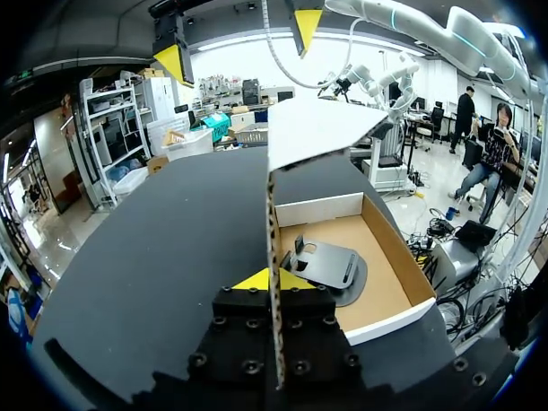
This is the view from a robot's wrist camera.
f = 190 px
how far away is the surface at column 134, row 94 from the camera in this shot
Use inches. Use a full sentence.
The camera sees the surface at column 134, row 94 at a depth of 95.2 inches.

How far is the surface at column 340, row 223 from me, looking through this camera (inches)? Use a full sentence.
The picture puts the surface at column 340, row 223 at a depth of 10.0 inches.

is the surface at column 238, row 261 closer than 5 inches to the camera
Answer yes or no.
No.

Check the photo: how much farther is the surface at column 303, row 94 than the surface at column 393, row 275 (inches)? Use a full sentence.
The range offset of the surface at column 303, row 94 beyond the surface at column 393, row 275 is 154.3 inches.

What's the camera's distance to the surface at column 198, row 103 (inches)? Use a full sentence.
From the viewpoint of this photo, the surface at column 198, row 103 is 167.5 inches away.

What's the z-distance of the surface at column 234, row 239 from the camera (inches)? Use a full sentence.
The surface at column 234, row 239 lies at roughly 10.7 inches from the camera.

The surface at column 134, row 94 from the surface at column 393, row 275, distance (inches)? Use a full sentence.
Measured point to point, the surface at column 134, row 94 and the surface at column 393, row 275 are 166.6 inches apart.

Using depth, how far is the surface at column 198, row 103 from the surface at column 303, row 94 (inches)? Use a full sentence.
Between the surface at column 198, row 103 and the surface at column 303, row 94, the distance is 108.7 inches.

